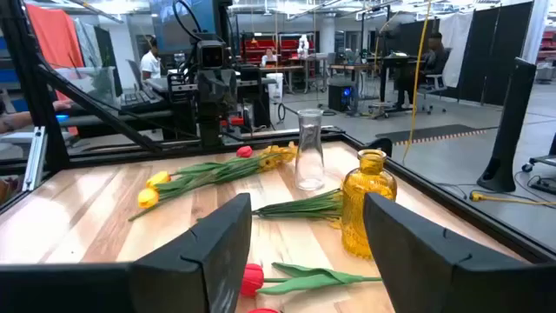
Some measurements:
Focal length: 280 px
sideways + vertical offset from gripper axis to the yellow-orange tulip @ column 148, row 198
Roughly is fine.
Left by 0.24 m, down by 0.17 m.
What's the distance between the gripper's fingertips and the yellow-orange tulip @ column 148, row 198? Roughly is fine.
0.43 m.
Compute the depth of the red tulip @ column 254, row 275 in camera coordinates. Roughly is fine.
0.29 m.
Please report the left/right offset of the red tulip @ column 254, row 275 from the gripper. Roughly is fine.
Left by 0.04 m.
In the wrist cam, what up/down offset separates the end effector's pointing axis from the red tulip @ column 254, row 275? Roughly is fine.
Down by 0.16 m.
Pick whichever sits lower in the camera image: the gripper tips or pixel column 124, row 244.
Pixel column 124, row 244.
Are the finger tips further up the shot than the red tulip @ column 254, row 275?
Yes.
